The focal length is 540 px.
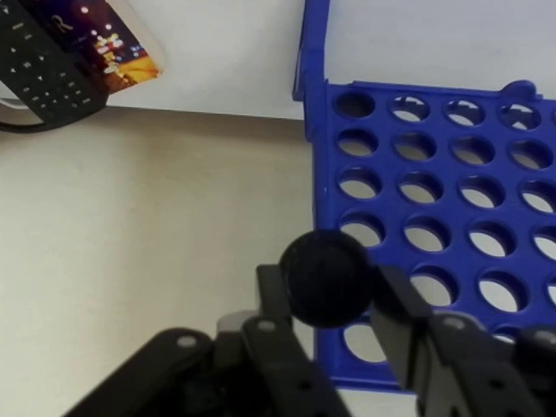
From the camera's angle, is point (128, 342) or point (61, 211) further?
point (61, 211)

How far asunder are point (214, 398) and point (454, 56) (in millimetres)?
350

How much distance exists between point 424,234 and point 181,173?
0.23 metres

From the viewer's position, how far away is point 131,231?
0.41 meters

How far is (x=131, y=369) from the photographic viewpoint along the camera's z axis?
105 millimetres

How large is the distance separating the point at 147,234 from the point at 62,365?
0.11m

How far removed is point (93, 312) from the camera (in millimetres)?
367

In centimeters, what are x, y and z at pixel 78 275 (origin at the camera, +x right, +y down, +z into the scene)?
(-14.5, 4.9, 38.3)

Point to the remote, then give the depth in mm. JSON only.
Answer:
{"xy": [7, 42], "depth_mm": 325}

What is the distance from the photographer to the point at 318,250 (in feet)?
0.56

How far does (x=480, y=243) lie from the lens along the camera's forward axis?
300mm

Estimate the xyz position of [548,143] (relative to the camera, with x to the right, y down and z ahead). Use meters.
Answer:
(0.159, -0.038, 0.338)

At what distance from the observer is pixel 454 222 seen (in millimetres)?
292

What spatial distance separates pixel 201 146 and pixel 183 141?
0.055 feet

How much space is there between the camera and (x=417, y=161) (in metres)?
0.32

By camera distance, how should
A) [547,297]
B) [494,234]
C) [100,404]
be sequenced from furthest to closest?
[494,234]
[547,297]
[100,404]

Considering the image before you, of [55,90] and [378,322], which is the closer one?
[378,322]

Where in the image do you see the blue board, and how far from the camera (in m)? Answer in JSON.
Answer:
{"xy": [455, 214], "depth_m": 0.295}

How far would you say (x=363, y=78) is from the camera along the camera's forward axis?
0.42 metres
